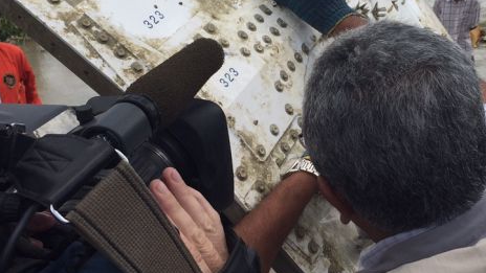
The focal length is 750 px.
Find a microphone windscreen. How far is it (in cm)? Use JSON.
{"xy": [179, 77], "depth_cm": 88.1}
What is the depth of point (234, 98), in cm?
146.5
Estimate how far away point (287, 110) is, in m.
1.568
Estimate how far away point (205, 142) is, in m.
0.908
